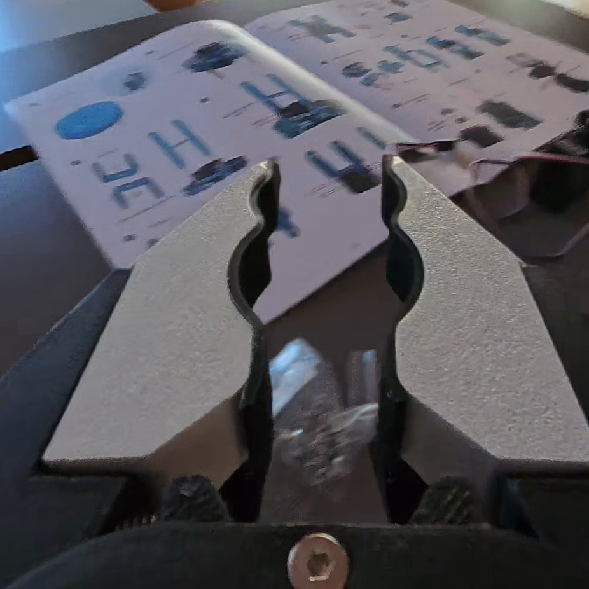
Query: How far back from the lens is the point at (245, 364)?
Result: 3.1 in or so.
Query: Depth to the point at (420, 294), please.
Result: 3.5 in.
Query: What is the distance between the camera and the point at (542, 262)?
Result: That's 10.4 in.
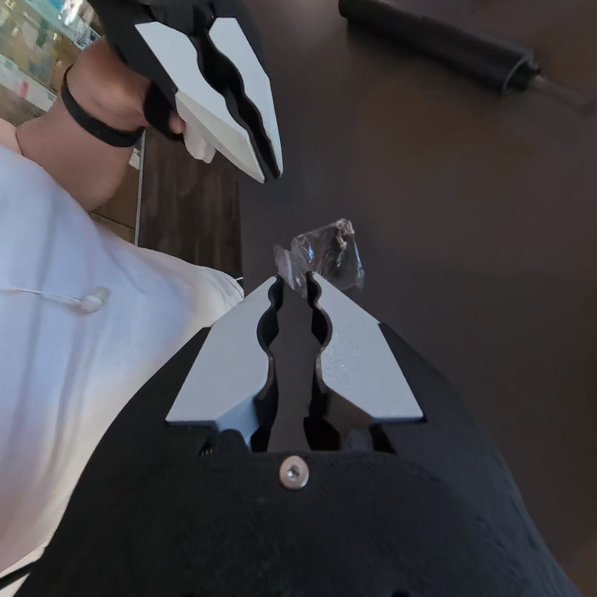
Query: How far back from the lens is the dark table at (452, 226)?
Result: 5.1 in or so.
Query: Depth to the point at (157, 394), please.
Result: 2.8 in.
Query: What is the distance between the camera and the point at (548, 37)?
Result: That's 5.0 in.
